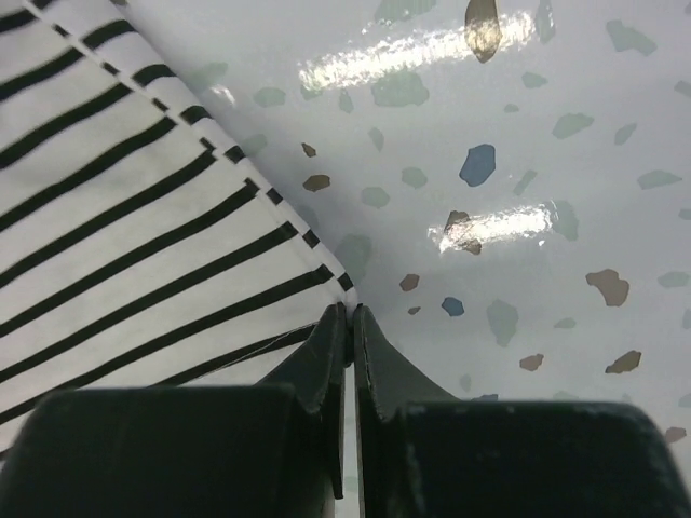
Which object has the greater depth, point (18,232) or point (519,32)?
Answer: Point (18,232)
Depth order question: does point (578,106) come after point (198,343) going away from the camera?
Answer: No
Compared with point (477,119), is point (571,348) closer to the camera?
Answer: No
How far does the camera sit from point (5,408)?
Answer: 19.8 centimetres
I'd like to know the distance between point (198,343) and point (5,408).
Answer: 10.5 centimetres
